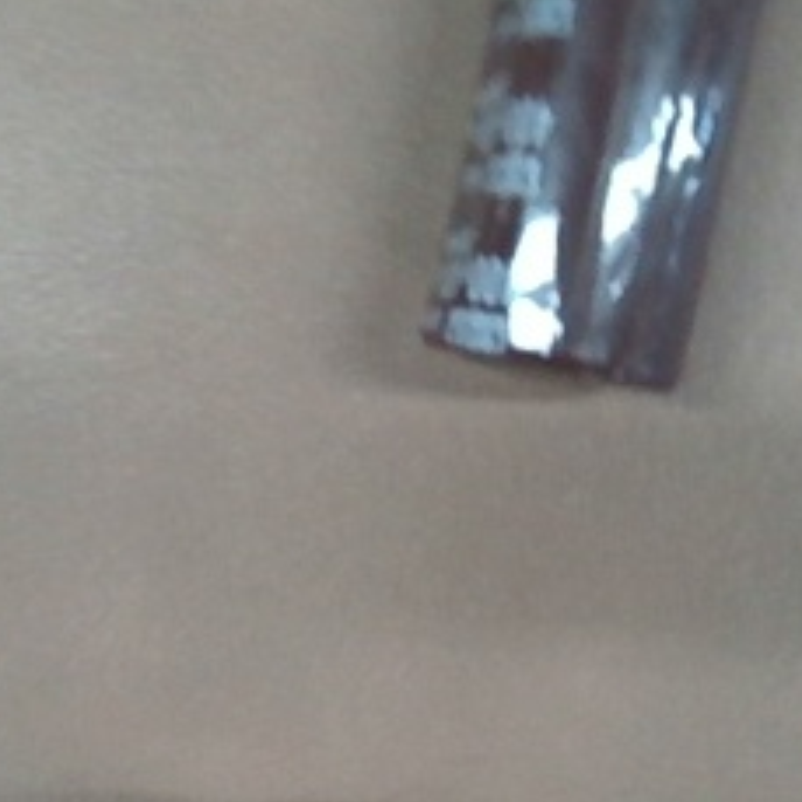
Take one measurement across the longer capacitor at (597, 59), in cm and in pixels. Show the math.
Actual size ≈ 2.7 cm
Edges: (485, 37), (739, 88)
Size in pixels = sqrt((739 - 485)^2 + (88 - 37)^2) = 259 px
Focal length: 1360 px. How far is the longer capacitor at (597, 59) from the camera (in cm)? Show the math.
Depth = focal length * actual size / size in pixels = 1360 * 2.7 / 259 = 14.2 cm
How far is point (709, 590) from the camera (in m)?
0.171
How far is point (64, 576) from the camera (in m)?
0.178
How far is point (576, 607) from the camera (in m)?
0.173
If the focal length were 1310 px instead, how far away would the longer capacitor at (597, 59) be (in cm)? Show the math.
Depth = focal length * actual size / size in pixels = 1310 * 2.7 / 259 = 13.7 cm
